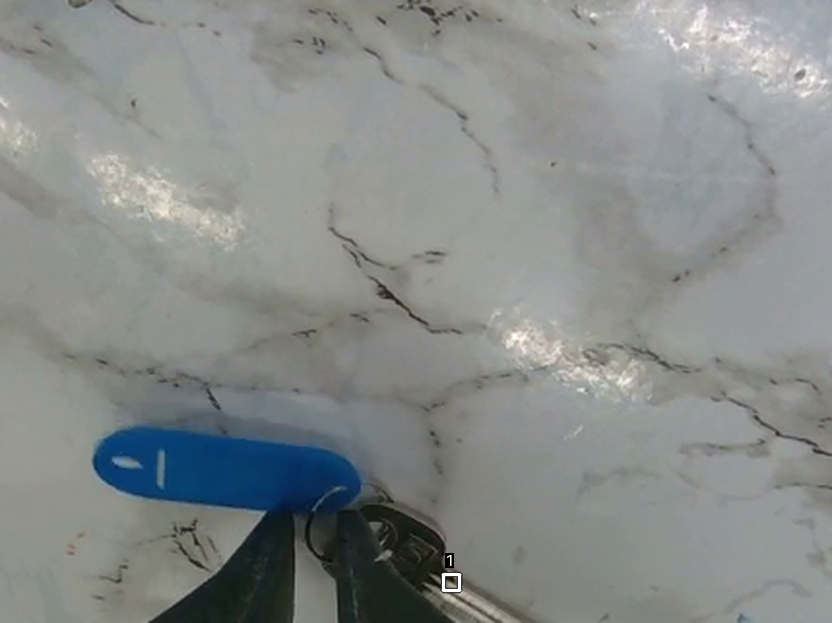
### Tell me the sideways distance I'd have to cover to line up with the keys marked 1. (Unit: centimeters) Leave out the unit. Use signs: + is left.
-3

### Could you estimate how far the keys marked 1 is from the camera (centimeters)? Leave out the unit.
16

